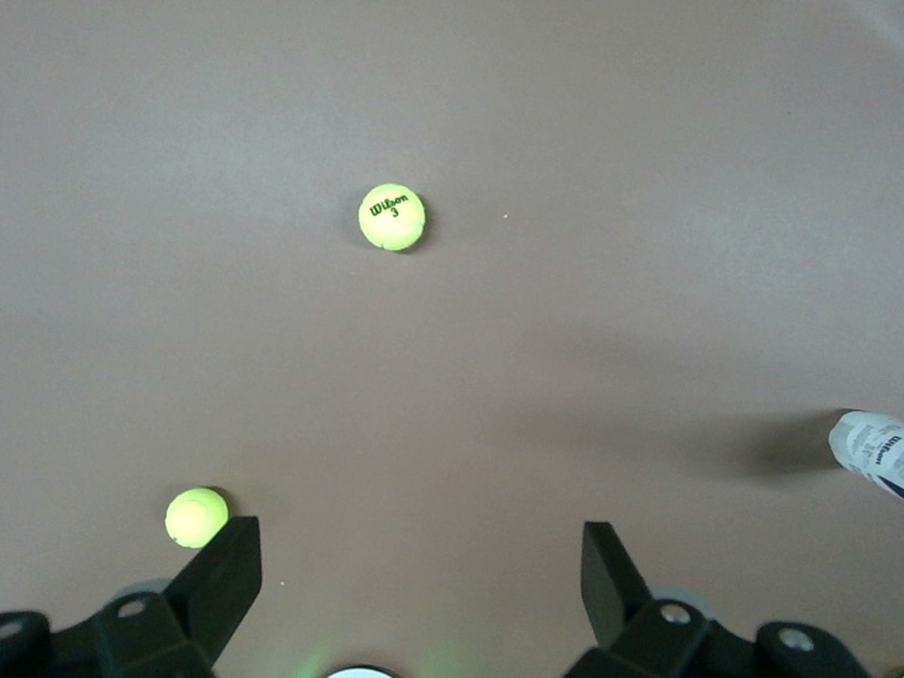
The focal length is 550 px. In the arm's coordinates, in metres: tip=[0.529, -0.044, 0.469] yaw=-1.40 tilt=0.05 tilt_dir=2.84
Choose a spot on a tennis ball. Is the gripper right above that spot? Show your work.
Tennis ball: at (390, 212)
Where the gripper would land: (457, 344)
Gap right in the image ≈ -0.063 m
Gap up in the image ≈ 0.144 m
Image right, in the arm's axes = (cos(yaw), sin(yaw)) = (cos(-1.40), sin(-1.40)) = (0.170, -0.985)
Image up, in the arm's axes = (-sin(yaw), cos(yaw)) = (0.985, 0.170)
Move = gap right · image right + gap up · image up = -0.063 · (0.170, -0.985) + 0.144 · (0.985, 0.170) = (0.131, 0.087) m
Goal = tip + move = (0.529, -0.044) + (0.131, 0.087) = (0.660, 0.043) m
Distance to move = √(0.131² + 0.087²) = 0.157 m
Lined up (within 0.02 m)? 0.157 ≥ 0.02, so no
